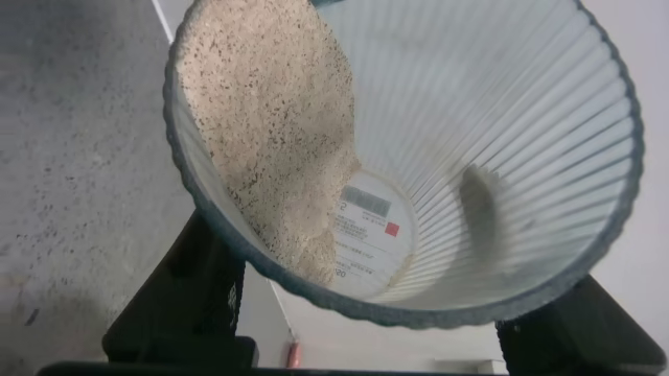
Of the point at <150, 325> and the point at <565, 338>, the point at <150, 325> is lower.
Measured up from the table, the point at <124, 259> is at zero centimetres.
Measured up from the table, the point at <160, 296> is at sixteen centimetres.
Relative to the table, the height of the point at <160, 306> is sixteen centimetres.
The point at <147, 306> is sixteen centimetres above the table.
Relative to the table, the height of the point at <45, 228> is zero centimetres.
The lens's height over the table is twenty centimetres.
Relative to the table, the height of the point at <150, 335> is sixteen centimetres.
